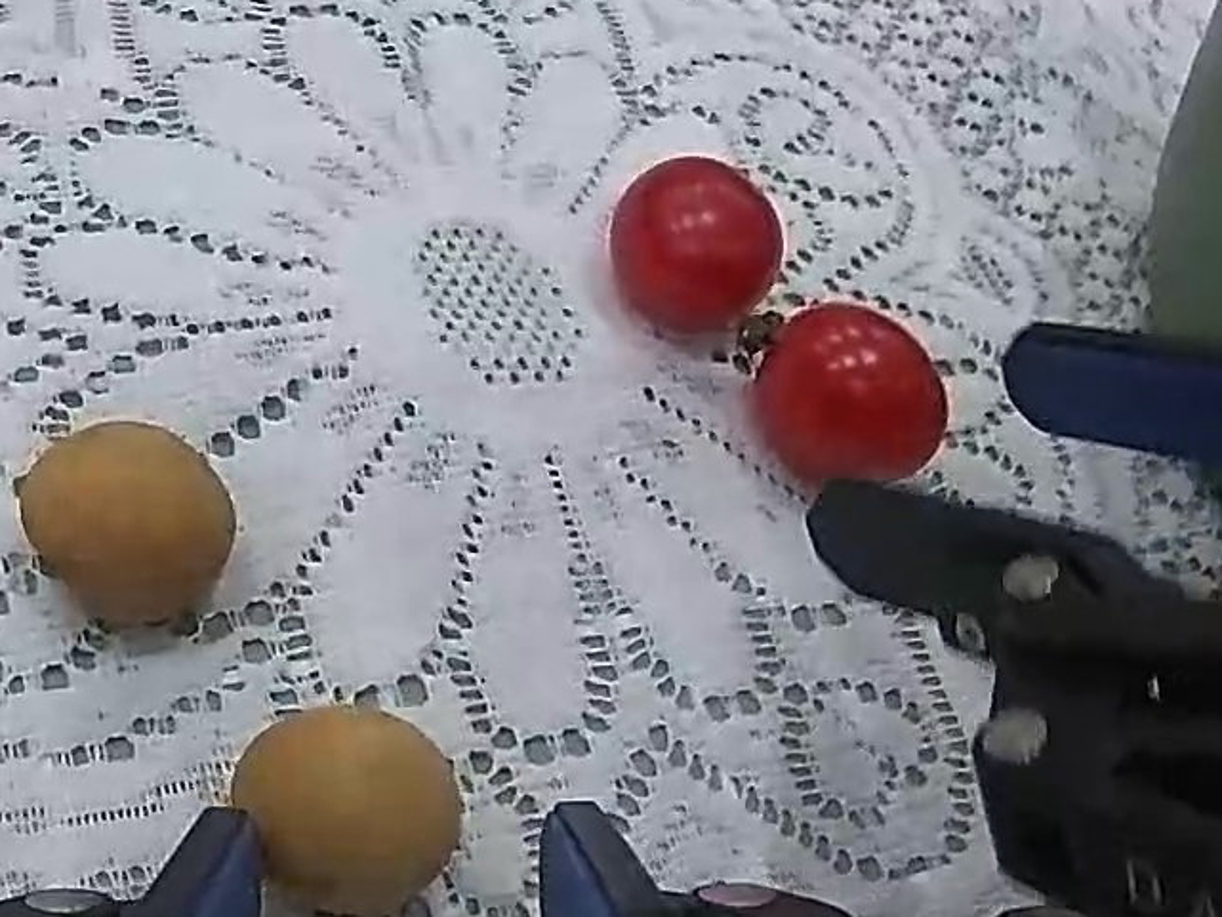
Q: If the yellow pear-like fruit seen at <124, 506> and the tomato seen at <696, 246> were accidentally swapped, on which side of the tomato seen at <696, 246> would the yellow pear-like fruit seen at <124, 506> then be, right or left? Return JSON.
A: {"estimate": "right"}
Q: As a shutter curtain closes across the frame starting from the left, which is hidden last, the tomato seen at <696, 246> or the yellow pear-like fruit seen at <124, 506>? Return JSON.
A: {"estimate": "the tomato"}
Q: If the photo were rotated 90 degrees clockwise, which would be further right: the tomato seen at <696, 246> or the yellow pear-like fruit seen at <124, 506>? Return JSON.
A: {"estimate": "the tomato"}
